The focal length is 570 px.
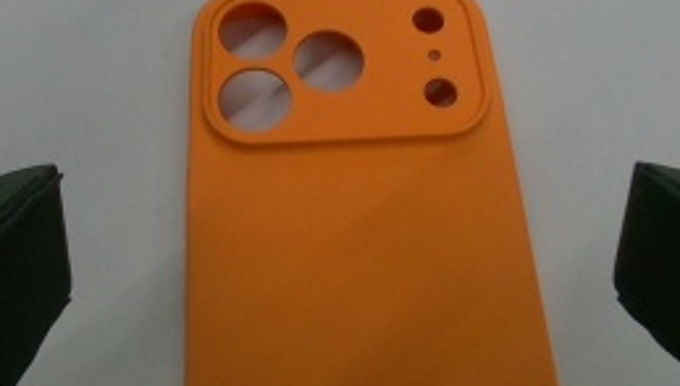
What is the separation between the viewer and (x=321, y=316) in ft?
0.402

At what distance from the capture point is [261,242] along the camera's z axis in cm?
12.6

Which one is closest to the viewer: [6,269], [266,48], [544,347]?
[6,269]

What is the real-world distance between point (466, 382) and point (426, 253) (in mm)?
27

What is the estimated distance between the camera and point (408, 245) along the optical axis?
0.128 meters

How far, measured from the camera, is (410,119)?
137 millimetres

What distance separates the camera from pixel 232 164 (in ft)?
0.430

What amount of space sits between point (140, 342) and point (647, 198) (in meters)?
0.103

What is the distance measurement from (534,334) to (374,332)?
0.033 metres

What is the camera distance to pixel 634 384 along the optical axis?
0.438 feet

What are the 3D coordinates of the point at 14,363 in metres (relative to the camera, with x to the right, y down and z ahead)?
(-0.044, 0.023, 0.074)

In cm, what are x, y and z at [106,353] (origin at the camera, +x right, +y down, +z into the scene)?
(-5.3, 3.6, 12.6)

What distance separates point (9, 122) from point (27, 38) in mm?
26

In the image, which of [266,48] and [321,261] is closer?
[321,261]

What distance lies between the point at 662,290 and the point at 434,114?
6.3 cm

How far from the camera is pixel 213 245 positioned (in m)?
0.125

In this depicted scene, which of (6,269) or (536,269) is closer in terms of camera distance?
(6,269)

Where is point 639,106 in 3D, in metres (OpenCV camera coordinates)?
(0.077, -0.023, 0.155)

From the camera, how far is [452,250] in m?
0.129

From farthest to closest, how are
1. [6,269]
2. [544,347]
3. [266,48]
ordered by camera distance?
[266,48] → [544,347] → [6,269]

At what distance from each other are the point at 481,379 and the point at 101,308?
8.4 cm

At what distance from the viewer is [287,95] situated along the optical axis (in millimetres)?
146

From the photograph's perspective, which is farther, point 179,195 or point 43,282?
point 179,195
